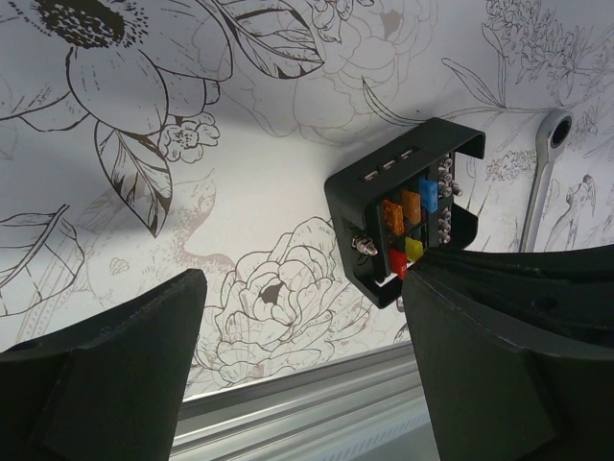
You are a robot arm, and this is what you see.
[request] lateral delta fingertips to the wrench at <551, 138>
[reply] Right by 0.200 m
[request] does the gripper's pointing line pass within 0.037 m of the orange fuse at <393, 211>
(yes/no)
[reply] No
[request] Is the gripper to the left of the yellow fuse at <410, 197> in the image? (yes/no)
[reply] Yes
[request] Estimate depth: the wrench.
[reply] 0.295 m
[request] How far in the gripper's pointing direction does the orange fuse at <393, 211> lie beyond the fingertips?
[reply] 0.055 m
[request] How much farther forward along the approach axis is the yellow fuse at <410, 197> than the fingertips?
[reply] 0.062 m
